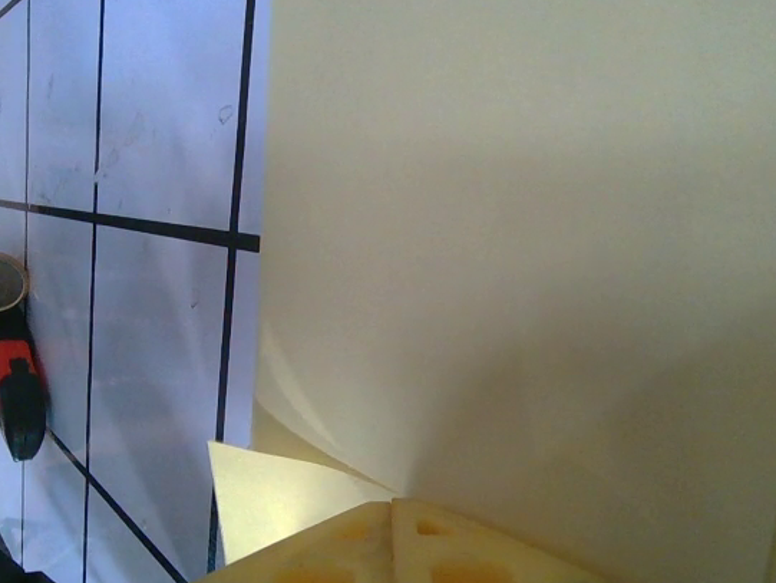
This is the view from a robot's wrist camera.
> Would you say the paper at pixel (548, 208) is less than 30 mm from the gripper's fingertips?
No
